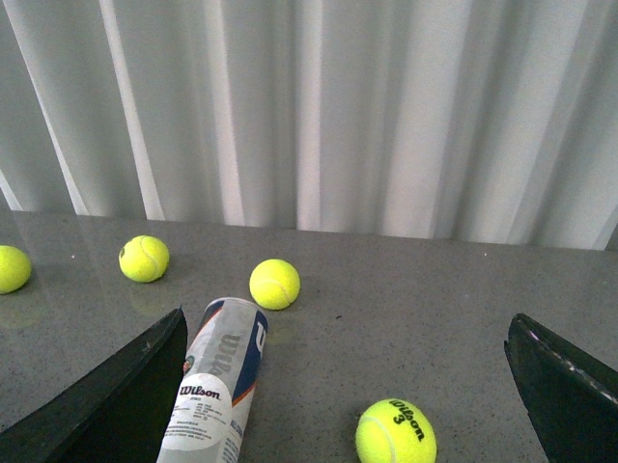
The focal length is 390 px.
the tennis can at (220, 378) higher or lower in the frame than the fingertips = Lower.
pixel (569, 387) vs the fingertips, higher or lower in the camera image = Lower.
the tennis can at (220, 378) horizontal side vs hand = Left.
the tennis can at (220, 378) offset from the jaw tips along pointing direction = 6.2 in.
